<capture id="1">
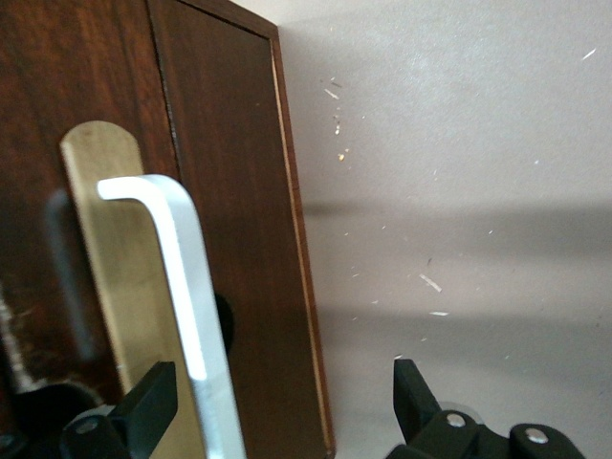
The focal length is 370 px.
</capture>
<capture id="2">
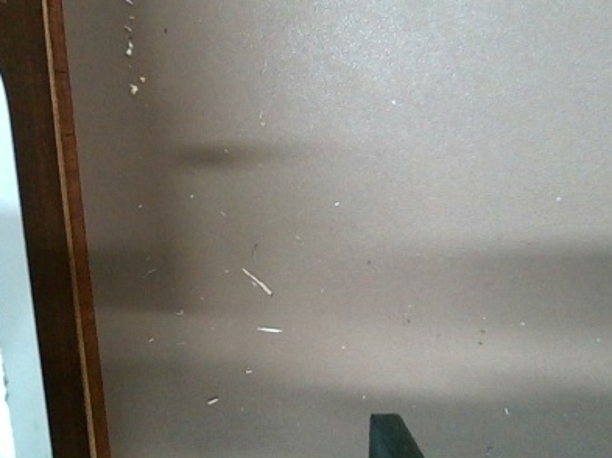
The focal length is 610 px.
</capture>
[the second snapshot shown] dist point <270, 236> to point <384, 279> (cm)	5.1
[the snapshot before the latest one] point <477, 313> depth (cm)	23.7
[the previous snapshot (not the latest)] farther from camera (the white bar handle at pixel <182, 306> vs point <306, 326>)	point <306, 326>
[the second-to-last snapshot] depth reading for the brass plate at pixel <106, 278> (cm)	13.3
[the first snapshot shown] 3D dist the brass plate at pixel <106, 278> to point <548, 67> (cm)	23.1
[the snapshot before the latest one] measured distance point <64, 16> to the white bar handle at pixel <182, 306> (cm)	10.8
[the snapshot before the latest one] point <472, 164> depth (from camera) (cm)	21.8
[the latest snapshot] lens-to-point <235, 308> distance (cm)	27.2
